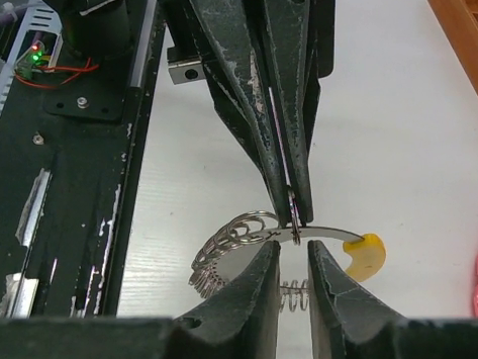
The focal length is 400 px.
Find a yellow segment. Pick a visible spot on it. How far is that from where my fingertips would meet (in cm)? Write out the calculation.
Where the fingertips would meet: pixel (294, 247), depth ≈ 14.9 cm
Yellow segment: pixel (367, 252), depth ≈ 17.5 cm
Ahead = object depth − fingertip depth = 17.5 − 14.9 = 2.6 cm
Right of the fingertips ≈ 3.2 cm
Down from the fingertips ≈ 0.5 cm
Straight-line distance = √(ahead² + right² + down²) = √(2.6² + 3.2² + 0.5²) = 4.2 cm
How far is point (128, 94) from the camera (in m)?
0.405
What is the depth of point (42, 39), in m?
0.408
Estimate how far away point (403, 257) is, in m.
0.400
